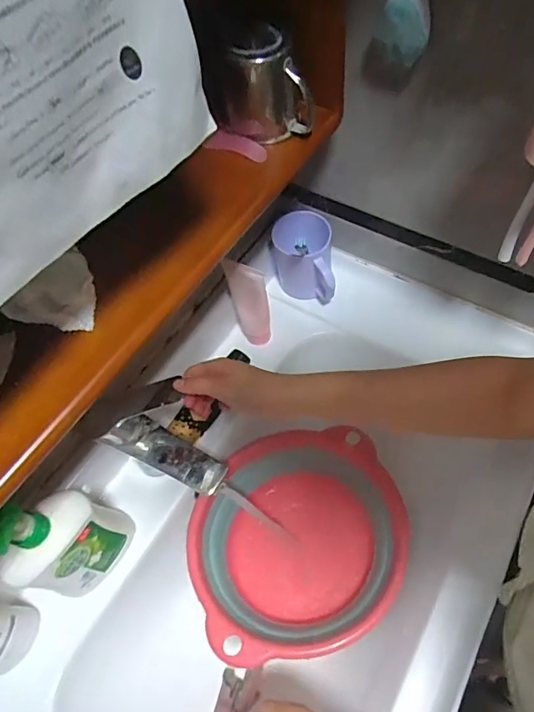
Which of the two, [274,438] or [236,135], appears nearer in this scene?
[236,135]

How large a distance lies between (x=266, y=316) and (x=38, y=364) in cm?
31.1

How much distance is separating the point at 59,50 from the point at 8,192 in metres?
0.065

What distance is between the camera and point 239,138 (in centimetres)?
48.2

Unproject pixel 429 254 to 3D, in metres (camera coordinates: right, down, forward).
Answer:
(0.235, -0.140, 0.618)

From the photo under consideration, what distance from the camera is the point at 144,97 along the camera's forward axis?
0.270 m

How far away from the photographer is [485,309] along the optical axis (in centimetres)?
62.7

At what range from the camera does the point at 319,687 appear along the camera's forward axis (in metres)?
0.535

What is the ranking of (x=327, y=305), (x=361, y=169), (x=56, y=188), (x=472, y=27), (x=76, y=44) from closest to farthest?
(x=76, y=44) < (x=56, y=188) < (x=472, y=27) < (x=361, y=169) < (x=327, y=305)

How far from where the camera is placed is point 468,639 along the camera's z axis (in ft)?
1.520

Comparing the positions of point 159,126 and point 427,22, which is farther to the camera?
point 427,22

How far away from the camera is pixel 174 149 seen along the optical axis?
0.295m

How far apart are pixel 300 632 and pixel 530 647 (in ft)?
0.887

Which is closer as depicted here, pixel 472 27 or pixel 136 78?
pixel 136 78

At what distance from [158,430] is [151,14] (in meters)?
0.377

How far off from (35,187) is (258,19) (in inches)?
11.89

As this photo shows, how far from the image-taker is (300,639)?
0.522 metres

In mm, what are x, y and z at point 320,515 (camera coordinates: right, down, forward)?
(87, 239, 652)

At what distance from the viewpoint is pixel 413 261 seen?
650 millimetres

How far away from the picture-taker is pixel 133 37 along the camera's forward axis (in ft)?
0.830

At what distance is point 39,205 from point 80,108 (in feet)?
0.166

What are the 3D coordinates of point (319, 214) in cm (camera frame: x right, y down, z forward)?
(8.9, -20.6, 68.3)

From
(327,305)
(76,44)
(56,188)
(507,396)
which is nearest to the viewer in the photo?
(76,44)
